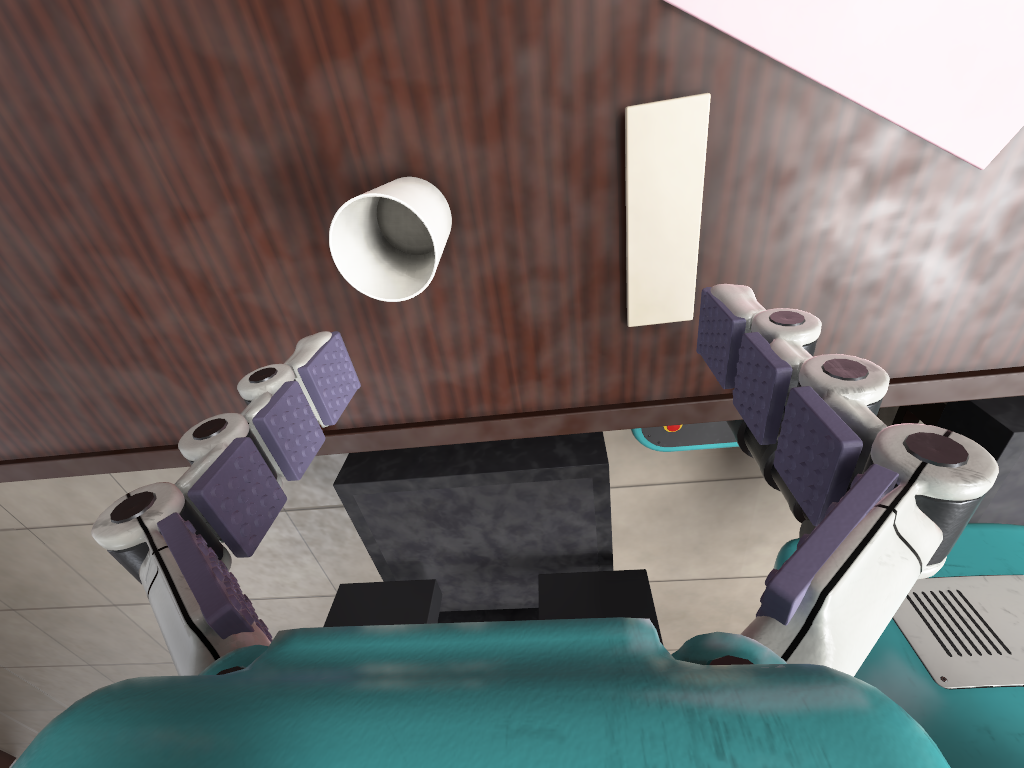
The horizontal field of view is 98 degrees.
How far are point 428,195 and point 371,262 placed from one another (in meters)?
0.068

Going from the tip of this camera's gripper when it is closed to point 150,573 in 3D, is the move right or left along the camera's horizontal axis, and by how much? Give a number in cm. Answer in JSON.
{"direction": "left", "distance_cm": 6.8}

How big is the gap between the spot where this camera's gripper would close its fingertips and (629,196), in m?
0.266

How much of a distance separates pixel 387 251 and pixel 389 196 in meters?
0.097

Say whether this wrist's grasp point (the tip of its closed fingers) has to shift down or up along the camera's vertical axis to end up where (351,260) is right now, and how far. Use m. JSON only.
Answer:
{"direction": "up", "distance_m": 0.076}

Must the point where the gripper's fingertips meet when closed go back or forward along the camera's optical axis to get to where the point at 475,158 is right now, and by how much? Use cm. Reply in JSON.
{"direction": "forward", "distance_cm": 20.7}

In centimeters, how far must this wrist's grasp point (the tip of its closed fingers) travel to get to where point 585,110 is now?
27.1

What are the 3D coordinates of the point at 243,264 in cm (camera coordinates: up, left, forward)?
(11.1, 24.9, 41.5)

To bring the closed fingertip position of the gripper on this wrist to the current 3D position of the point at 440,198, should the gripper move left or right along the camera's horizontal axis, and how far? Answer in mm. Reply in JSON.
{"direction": "left", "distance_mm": 59}

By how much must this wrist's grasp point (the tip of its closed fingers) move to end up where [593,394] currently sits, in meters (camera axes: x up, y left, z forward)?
(-0.026, -0.086, 0.330)

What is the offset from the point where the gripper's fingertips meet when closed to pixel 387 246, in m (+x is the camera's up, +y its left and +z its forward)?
(0.103, 0.108, 0.234)

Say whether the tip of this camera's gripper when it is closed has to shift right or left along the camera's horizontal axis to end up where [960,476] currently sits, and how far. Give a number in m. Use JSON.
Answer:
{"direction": "right", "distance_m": 0.065}

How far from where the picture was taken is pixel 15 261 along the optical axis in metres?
0.423

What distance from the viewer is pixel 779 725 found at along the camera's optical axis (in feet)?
0.112

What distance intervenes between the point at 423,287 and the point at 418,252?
0.089 meters

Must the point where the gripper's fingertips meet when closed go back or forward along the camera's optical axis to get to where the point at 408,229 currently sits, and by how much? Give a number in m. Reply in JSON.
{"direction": "forward", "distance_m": 0.232}

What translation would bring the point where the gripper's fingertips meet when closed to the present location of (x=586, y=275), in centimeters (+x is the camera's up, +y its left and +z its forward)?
(8.4, -6.6, 25.7)

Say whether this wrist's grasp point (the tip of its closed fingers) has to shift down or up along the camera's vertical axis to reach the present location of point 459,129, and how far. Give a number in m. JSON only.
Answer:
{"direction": "up", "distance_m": 0.182}

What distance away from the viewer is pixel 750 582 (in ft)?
6.255

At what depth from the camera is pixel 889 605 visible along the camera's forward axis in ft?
0.201
